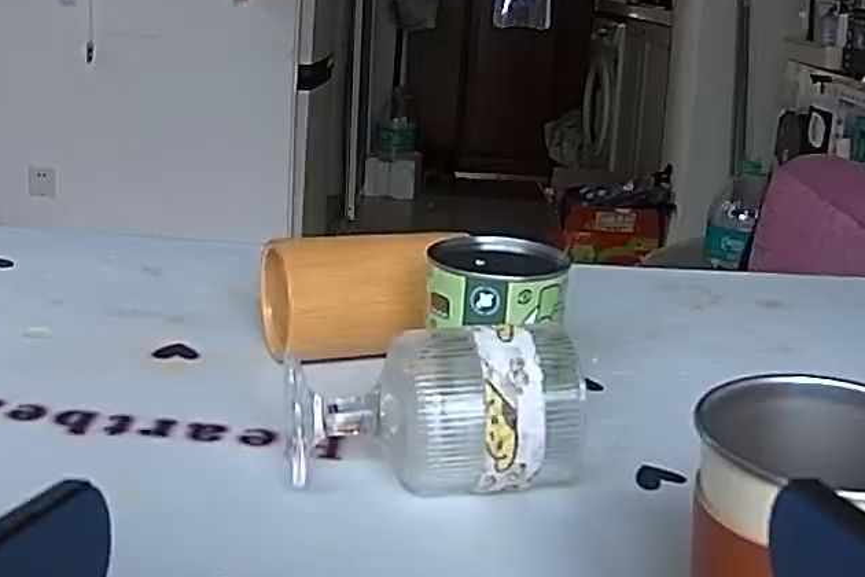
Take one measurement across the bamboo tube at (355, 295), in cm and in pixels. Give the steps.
Actual size ≈ 7.0 cm
Edge pixels: (354, 235), (358, 356)
Size in the image = √((358 − 354)² + (356 − 235)²) = 121 px
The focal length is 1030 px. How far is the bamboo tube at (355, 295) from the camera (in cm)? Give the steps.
Distance from the camera = focal length × actual size ÷ size in the image = 1030 × 7.0 ÷ 121 = 59.6 cm
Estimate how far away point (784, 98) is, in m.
2.19
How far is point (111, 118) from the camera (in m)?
2.80
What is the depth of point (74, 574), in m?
0.11
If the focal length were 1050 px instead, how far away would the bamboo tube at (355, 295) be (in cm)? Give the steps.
Distance from the camera = focal length × actual size ÷ size in the image = 1050 × 7.0 ÷ 121 = 60.7 cm
